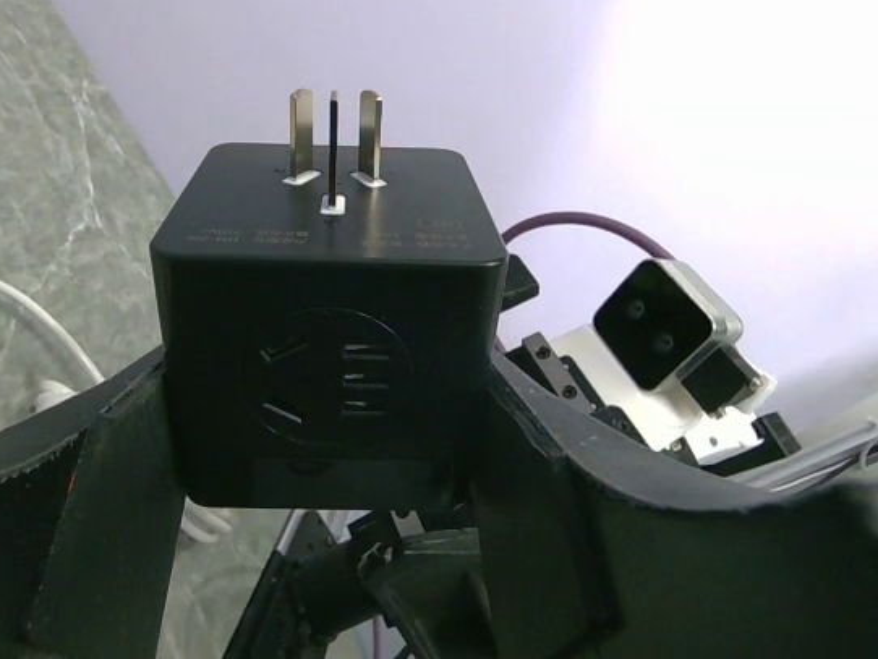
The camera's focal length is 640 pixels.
Query: To pick up the black cube socket at <328, 339>, how wide is it across?
Options: 5.6 cm | 8.5 cm | 2.5 cm | 3.7 cm
Result: 5.6 cm
Query: Report the depth value at the black cube socket at <328, 339>.
Options: 16.1 cm | 10.7 cm
Result: 10.7 cm
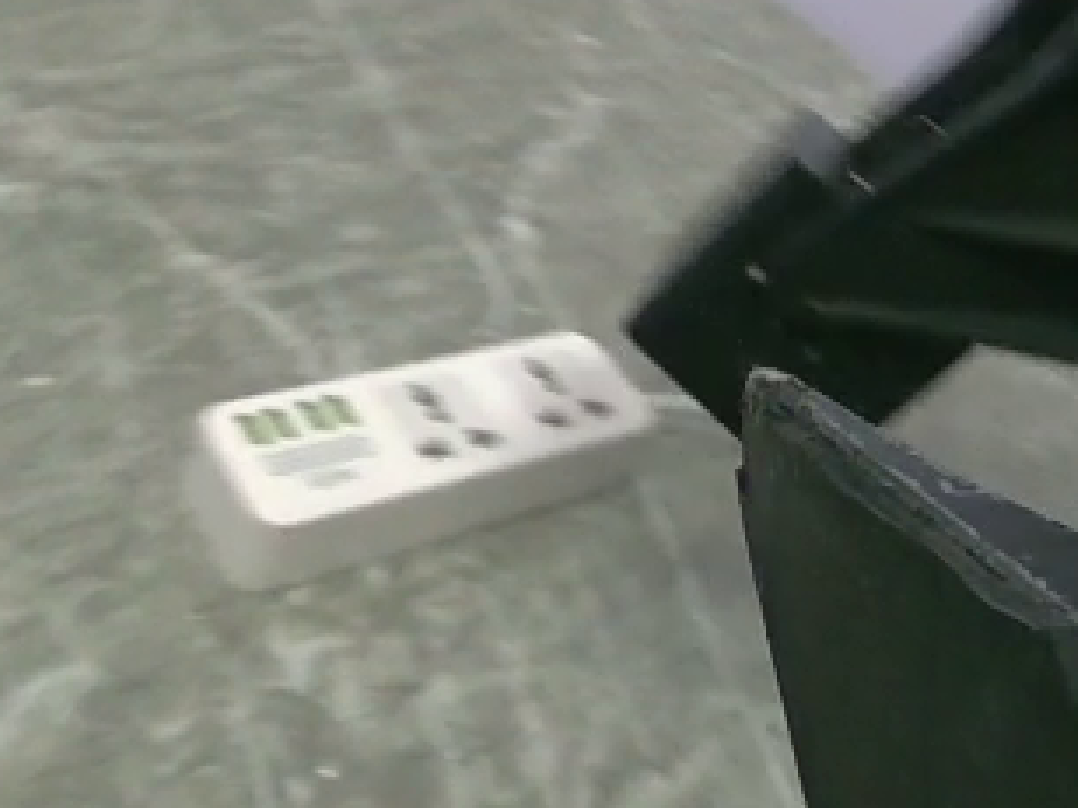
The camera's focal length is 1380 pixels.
Query: To pick up the white power strip at <313, 480>, how wide is it across?
Options: 3.1 cm | 1.7 cm | 5.5 cm
Result: 5.5 cm
Query: Report the depth value at the white power strip at <313, 480>.
Options: 58.6 cm | 18.8 cm | 40.1 cm | 27.5 cm
Result: 40.1 cm
